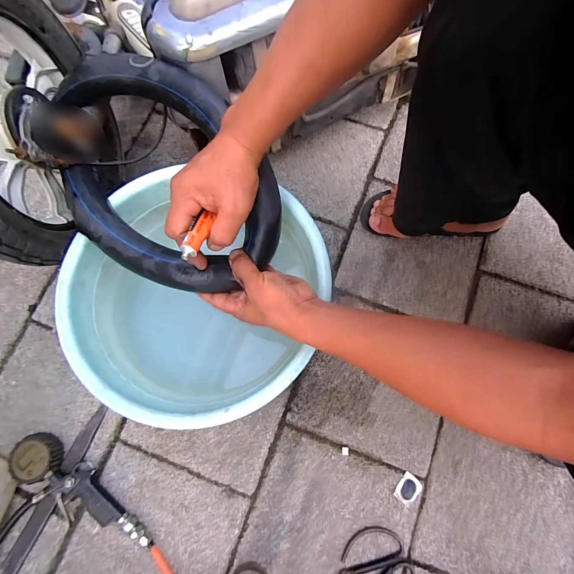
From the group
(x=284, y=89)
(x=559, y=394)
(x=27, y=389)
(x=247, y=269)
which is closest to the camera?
(x=559, y=394)

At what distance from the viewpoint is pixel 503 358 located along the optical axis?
0.26m

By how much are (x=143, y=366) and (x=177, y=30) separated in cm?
46.4

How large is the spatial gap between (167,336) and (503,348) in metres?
0.46

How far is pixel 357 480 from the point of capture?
0.51m

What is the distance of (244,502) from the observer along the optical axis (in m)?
0.50

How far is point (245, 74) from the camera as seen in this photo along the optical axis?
1.534ft

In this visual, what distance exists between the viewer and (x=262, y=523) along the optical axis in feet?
1.61

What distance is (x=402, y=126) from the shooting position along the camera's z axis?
2.252 ft

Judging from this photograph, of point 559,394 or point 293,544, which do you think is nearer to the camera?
point 559,394

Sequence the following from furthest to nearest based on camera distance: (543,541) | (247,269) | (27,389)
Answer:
1. (27,389)
2. (543,541)
3. (247,269)

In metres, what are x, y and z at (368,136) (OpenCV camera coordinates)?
(0.176, -0.324, 0.683)

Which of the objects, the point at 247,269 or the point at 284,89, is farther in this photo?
the point at 247,269

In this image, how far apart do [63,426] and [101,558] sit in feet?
0.68

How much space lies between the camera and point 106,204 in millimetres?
449

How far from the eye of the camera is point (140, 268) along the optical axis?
0.43m

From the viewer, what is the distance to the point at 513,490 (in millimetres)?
484

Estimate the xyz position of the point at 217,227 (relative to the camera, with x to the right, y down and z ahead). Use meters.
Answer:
(-0.076, -0.065, 0.345)

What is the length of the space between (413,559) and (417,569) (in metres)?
0.01

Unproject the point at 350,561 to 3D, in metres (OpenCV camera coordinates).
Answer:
(0.094, 0.410, 0.473)

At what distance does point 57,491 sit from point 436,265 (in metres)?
0.74

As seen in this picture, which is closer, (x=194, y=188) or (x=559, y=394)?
(x=559, y=394)

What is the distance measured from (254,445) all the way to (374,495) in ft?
0.68
